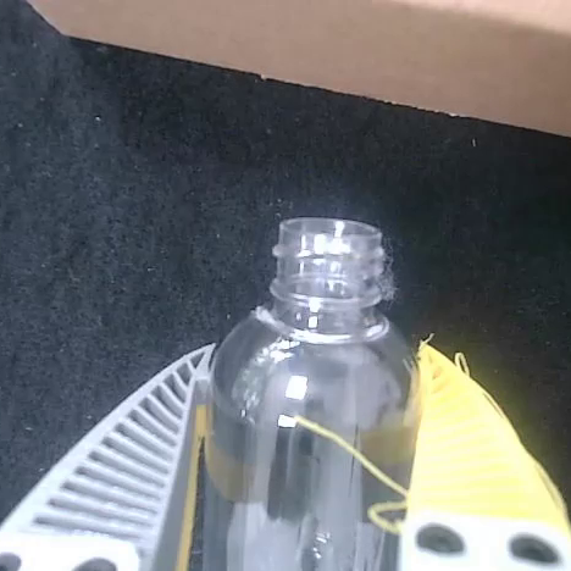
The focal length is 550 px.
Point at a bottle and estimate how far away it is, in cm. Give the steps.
Pixel: (317, 356)
Endpoints: (209, 401), (419, 404)
Size in pixels = √((419 - 209)² + (404 - 401)²) = 210 px
True size ≈ 4.2 cm
Depth = focal length × true size / size in pixels = 550 × 4.2 / 210 = 11.0 cm
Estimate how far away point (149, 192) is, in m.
0.156
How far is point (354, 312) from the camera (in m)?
0.110
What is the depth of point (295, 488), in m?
0.102
